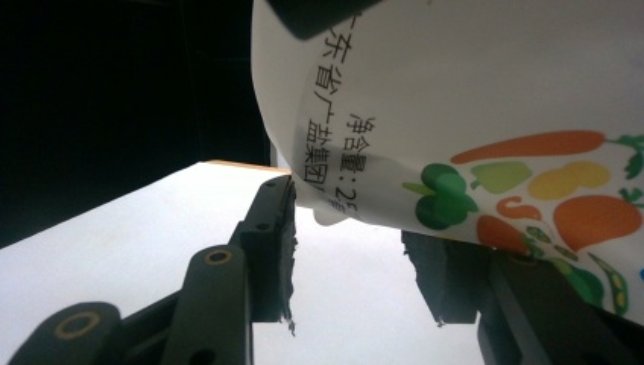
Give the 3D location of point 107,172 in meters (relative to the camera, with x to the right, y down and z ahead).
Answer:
(-0.726, -0.032, 1.112)

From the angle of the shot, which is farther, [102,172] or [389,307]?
[102,172]

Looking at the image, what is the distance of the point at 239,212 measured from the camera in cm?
41.2

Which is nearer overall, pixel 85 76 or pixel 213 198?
pixel 213 198

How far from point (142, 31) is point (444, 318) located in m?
1.34

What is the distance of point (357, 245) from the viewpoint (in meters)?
0.34

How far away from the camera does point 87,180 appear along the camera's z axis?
106.5 cm

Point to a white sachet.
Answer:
[494,92]

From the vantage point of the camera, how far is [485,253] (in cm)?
7.3

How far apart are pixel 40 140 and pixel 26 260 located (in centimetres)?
84.2

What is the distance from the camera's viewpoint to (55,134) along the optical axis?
972mm

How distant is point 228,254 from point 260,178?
0.45 meters

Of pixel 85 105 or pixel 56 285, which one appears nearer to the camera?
pixel 56 285

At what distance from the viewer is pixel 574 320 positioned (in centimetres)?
5.4

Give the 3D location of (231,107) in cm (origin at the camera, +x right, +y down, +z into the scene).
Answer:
(-40.7, -33.9, 149.9)

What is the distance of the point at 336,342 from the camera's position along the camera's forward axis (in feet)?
0.75

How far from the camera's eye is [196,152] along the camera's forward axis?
4.576 ft

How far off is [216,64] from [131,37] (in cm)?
35.1
